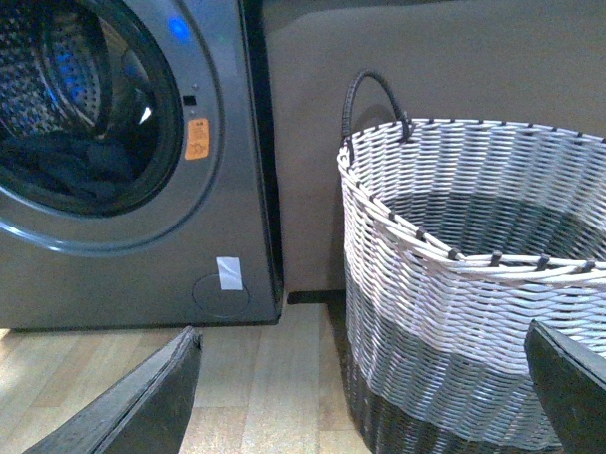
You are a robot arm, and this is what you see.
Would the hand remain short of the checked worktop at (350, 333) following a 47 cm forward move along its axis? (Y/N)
checked worktop not visible

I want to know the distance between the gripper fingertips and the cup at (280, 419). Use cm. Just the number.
can't see any cup

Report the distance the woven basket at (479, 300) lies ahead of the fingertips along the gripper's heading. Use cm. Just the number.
18.9

